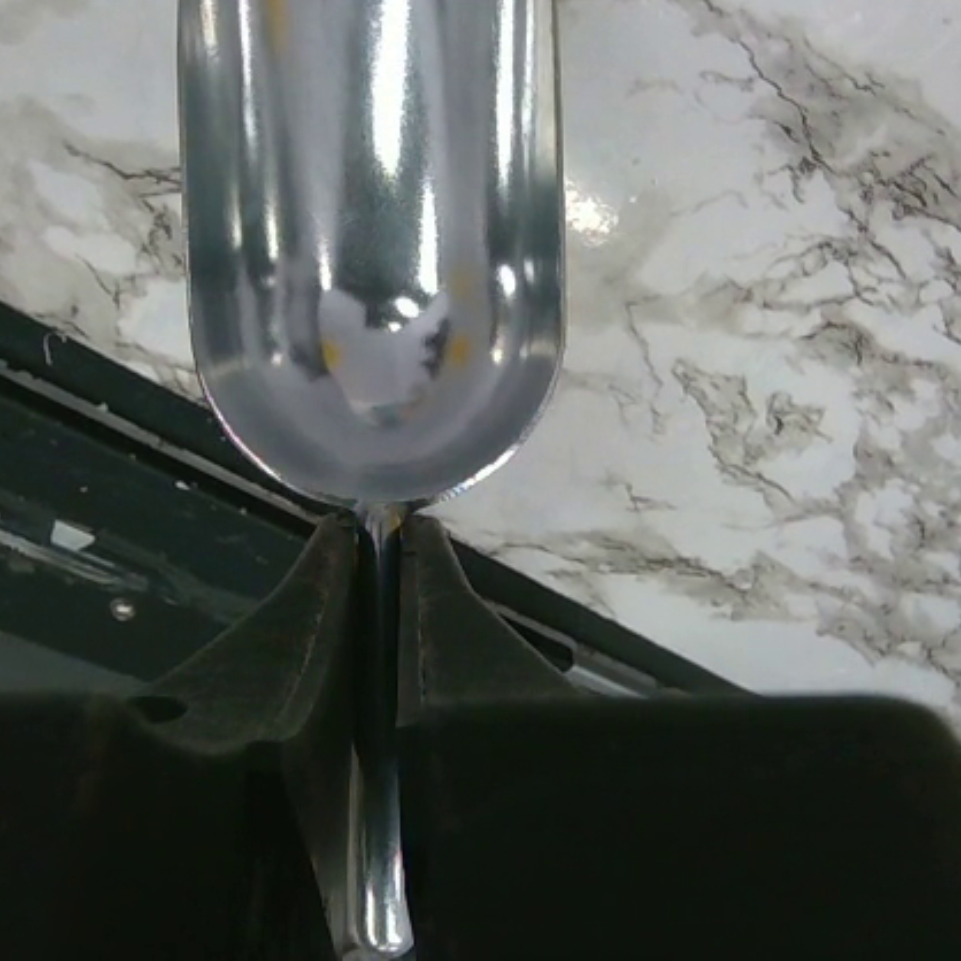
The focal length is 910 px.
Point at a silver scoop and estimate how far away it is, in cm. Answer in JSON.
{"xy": [366, 40], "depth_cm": 11.8}
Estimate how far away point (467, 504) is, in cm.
35.4
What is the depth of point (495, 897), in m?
0.030
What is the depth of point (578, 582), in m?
0.388
